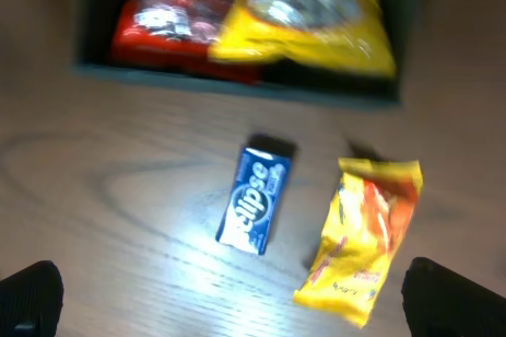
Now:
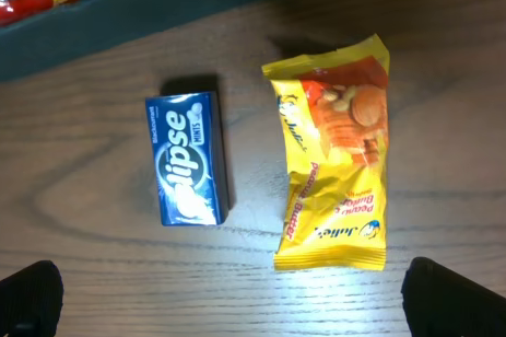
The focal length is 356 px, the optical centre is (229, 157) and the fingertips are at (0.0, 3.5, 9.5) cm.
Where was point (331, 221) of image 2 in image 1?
[347, 281]
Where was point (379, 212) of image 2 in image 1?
[379, 285]
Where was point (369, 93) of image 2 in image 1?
[404, 204]
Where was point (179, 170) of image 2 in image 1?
[248, 206]
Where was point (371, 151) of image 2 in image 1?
[392, 243]
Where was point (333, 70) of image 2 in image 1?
[385, 178]
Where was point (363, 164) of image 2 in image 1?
[384, 250]
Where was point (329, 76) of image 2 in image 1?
[381, 181]
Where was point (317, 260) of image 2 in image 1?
[323, 305]
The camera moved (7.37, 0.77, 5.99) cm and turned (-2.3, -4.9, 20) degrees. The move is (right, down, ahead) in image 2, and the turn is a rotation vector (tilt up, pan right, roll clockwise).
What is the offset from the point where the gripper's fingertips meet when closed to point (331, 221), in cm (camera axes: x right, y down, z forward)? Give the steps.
In image 1: (347, 281)
Lens distortion: small
Corrected for the turn = (347, 281) rotated by (2.3, 4.9, -20) degrees = (414, 216)
Shift in x = 414 − 331 = 83 px
Pixels from centre = 414 − 229 = 185 px
Depth = (focal length × move right − pixels from centre × move ahead) ÷ shift = (356 × 7.37 − 185 × 5.99) ÷ 83 = (2623.72 − 1108.15) ÷ 83 = 1515.57 ÷ 83 = 18.3 cm
Right of the camera = (x − centre x) × depth ÷ focal length = (331 − 229) × 18.3 ÷ 356 = 5.2 cm
Down from the camera = (y − centre y) × depth ÷ focal length = (221 − 157) × 18.3 ÷ 356 = 3.3 cm
Offset = (right, down, depth) − fingertips = (5.2, 3.3, 18.3) − (0.0, 3.5, 9.5) = (5.2, -0.2, 8.8) cm
Between the fingers? no
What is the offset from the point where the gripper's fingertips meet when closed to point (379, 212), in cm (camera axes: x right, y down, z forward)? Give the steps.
In image 1: (379, 285)
Lens distortion: small
Corrected for the turn = (379, 285) rotated by (2.3, 4.9, -20) degrees = (448, 209)
Shift in x = 448 − 379 = 69 px
Pixels from centre = 448 − 229 = 219 px
Depth = (focal length × move right − pixels from centre × move ahead) ÷ shift = (356 × 7.37 − 219 × 5.99) ÷ 69 = (2623.72 − 1311.81) ÷ 69 = 1311.91 ÷ 69 = 19.0 cm
Right of the camera = (x − centre x) × depth ÷ focal length = (379 − 229) × 19.0 ÷ 356 = 8.0 cm
Down from the camera = (y − centre y) × depth ÷ focal length = (212 − 157) × 19.0 ÷ 356 = 2.9 cm
Offset = (right, down, depth) − fingertips = (8.0, 2.9, 19.0) − (0.0, 3.5, 9.5) = (8.0, -0.6, 9.5) cm
Between the fingers? no
